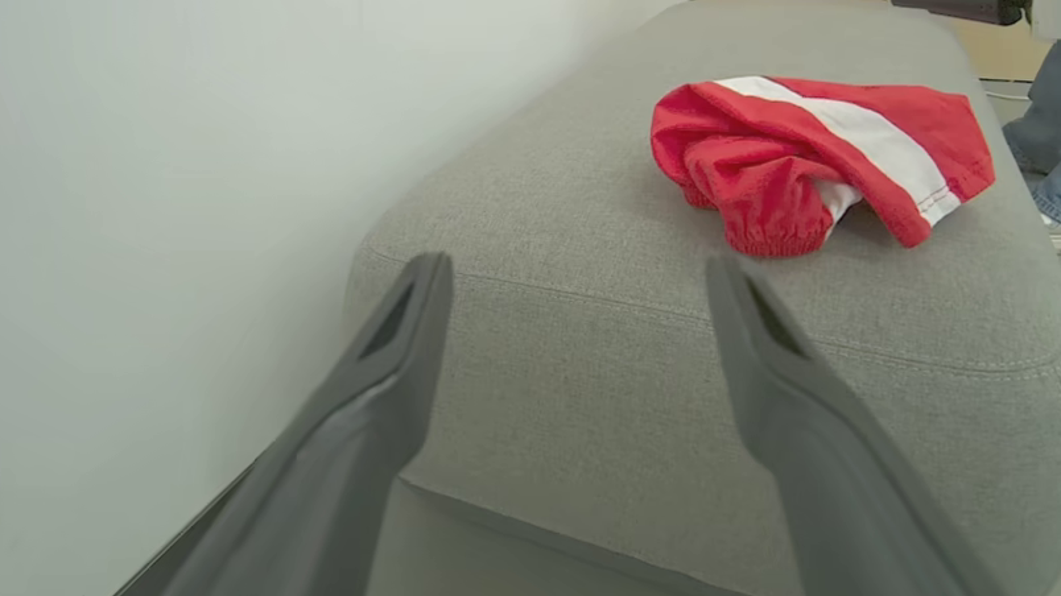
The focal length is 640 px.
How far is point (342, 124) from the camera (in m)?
0.77
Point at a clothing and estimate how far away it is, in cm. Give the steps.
Location: (777, 149)
Edge pixels: (659, 166), (991, 166)
Size in the image = 991 - 659 = 332 px
Actual size ~ 24.5 cm
Distance = focal length * actual size / size in the image = 640 * 24.5 / 332 = 47.2 cm
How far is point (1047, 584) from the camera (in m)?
0.41
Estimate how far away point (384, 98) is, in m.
0.82
